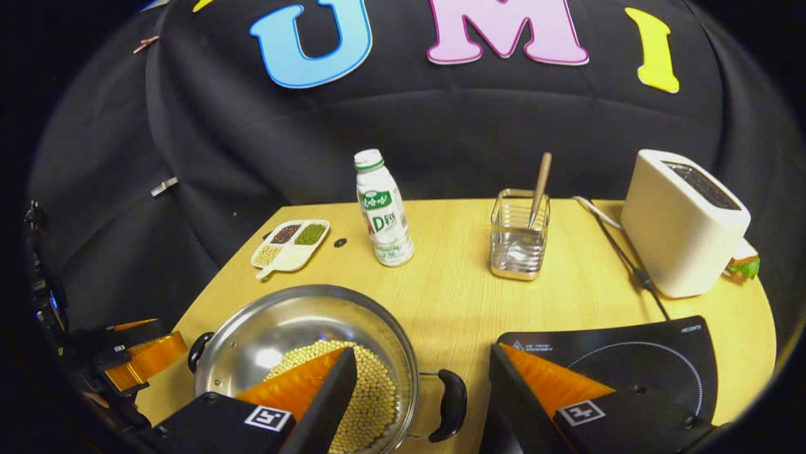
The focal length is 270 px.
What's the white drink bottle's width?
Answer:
6.0 cm
